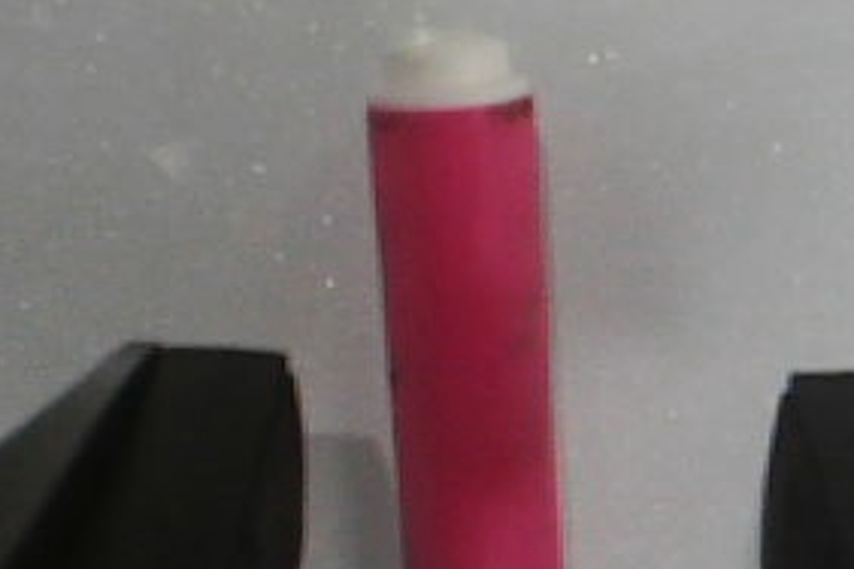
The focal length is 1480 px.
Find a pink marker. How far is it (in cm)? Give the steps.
Location: (452, 122)
Opposite edges: (402, 481), (559, 471)
Apparent size = √((559 − 402)² + (481 − 471)²) = 157 px
True size ≈ 1.5 cm
Distance from the camera = focal length × true size / apparent size = 1480 × 1.5 / 157 = 14.1 cm
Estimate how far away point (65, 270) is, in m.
0.15
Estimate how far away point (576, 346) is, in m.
0.15
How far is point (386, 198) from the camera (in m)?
0.13
